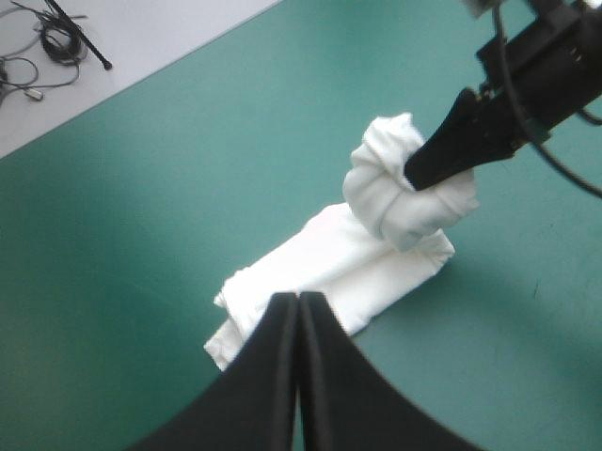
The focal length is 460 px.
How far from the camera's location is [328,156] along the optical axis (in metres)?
0.559

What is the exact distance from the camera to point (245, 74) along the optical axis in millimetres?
633

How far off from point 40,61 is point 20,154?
1670mm

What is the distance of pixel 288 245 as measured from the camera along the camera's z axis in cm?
50.3

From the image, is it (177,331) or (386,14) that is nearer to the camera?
(177,331)

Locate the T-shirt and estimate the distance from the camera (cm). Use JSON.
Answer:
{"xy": [329, 272], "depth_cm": 48.0}

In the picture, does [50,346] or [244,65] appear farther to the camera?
[244,65]

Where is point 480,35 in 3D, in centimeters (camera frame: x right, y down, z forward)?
(24.2, -22.2, 62.0)

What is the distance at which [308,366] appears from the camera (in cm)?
8.6

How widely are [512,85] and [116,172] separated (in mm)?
467

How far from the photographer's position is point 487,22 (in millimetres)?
630

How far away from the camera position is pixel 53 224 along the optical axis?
555 millimetres

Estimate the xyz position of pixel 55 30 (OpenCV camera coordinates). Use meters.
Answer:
(-1.034, -0.736, 2.007)

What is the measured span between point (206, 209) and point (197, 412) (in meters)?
0.484

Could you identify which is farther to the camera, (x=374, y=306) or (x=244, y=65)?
(x=244, y=65)

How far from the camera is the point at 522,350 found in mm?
432

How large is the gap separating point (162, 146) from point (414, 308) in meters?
0.362

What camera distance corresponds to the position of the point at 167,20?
202.7 cm
